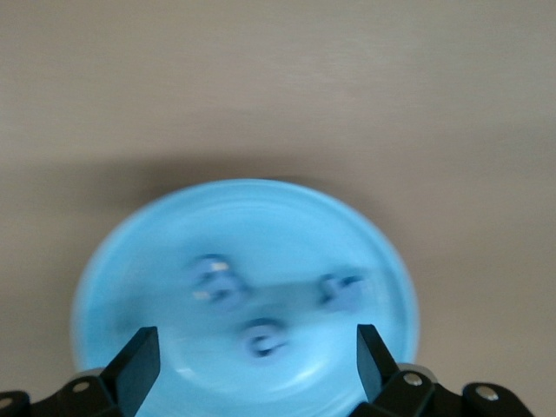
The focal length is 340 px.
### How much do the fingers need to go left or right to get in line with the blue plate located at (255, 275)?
4 mm to the left.

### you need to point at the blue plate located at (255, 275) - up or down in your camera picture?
Up.

